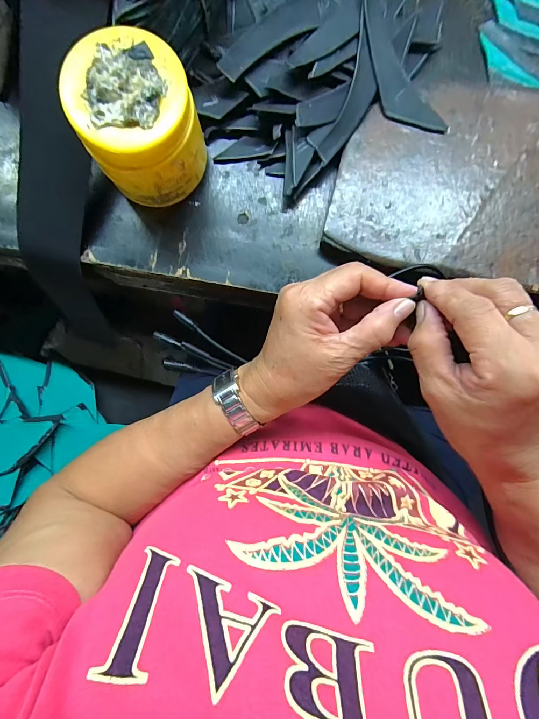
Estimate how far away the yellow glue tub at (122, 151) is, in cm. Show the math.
Edges: (94, 30), (180, 202)
True size ≈ 16.3 cm
Size in pixels = √((180 - 94)² + (202 - 30)²) = 192 px
Focal length ≈ 340 px
Distance = focal length × true size / size in pixels = 340 × 16.3 / 192 = 28.9 cm
